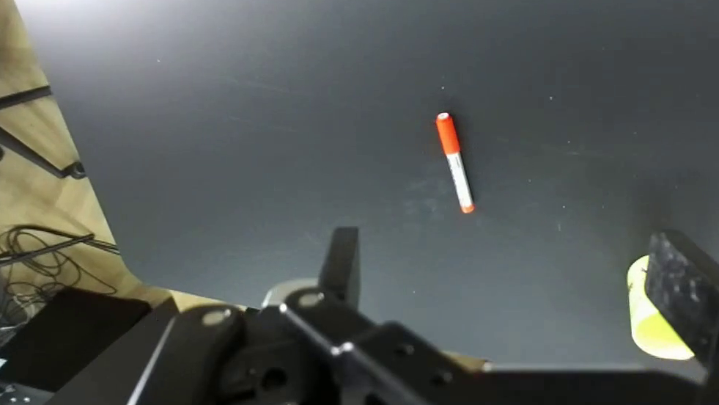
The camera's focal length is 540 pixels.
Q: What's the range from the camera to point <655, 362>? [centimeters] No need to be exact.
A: approximately 77 cm
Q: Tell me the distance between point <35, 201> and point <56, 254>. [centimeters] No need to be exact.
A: approximately 30 cm
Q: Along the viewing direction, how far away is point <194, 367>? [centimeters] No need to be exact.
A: approximately 10 cm
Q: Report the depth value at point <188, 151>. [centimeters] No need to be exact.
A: approximately 81 cm
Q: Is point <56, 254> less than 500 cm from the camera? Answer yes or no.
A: yes
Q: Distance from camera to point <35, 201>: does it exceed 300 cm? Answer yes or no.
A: no
